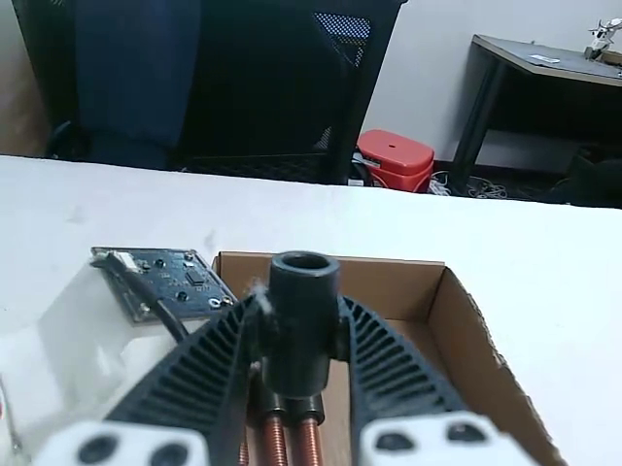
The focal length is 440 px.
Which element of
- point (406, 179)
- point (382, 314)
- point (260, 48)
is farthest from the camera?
point (406, 179)

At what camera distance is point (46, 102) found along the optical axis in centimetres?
130.4

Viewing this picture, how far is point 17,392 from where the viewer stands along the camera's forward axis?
0.224m

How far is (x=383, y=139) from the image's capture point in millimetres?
1374

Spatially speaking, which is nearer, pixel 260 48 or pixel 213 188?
pixel 213 188

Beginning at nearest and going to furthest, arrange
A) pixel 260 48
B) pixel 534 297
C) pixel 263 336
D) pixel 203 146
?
1. pixel 263 336
2. pixel 534 297
3. pixel 260 48
4. pixel 203 146

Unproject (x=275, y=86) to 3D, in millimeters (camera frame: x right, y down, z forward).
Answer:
(-58, -188, 561)

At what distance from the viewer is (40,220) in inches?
13.56

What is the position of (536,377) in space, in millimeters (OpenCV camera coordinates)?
(139, 92, 283)

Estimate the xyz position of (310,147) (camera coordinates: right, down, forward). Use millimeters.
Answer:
(-15, -133, 674)

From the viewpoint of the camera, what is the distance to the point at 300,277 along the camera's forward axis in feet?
0.383

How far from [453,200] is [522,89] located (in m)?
1.411

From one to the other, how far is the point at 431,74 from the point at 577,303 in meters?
1.580

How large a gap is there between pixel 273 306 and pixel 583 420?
0.236 m

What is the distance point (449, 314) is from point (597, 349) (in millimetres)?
123

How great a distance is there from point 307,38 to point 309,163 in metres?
0.212

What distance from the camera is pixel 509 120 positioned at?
5.612ft

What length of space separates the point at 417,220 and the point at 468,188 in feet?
4.892

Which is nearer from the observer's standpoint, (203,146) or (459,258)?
(459,258)

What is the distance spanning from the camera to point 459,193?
5.855 feet

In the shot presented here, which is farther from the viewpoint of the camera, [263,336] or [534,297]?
[534,297]

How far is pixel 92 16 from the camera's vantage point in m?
0.415

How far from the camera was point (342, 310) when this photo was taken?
125mm
